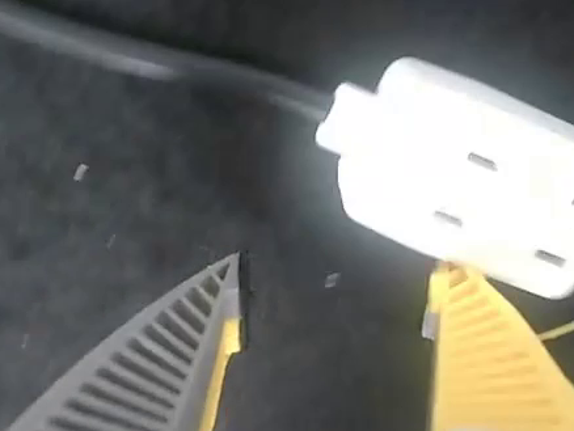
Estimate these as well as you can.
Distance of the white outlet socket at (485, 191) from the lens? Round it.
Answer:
Looks like 0.11 m.
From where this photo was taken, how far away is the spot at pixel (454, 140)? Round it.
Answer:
Approximately 0.11 m.
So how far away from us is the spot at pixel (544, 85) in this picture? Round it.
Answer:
Roughly 0.11 m.
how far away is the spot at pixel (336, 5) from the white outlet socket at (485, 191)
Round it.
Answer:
About 0.04 m.
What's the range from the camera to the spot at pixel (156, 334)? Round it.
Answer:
Approximately 0.10 m.
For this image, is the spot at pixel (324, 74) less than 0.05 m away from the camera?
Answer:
no
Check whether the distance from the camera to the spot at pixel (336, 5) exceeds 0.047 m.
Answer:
yes
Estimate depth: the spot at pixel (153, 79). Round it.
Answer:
Maybe 0.11 m.
